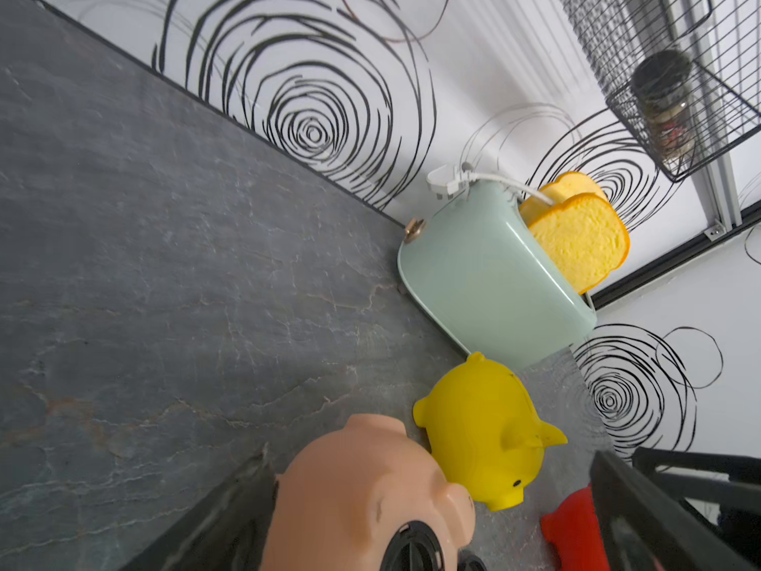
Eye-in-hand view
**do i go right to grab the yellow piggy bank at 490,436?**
yep

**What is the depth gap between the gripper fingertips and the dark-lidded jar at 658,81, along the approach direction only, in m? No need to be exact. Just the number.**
0.25

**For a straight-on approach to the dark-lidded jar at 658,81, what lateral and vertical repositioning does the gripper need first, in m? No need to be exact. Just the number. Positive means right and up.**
(0.19, 0.09)

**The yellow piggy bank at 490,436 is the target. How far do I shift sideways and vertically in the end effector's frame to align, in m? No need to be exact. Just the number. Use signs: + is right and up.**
(0.05, -0.15)

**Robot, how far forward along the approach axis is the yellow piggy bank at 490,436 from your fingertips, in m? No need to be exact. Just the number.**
0.13

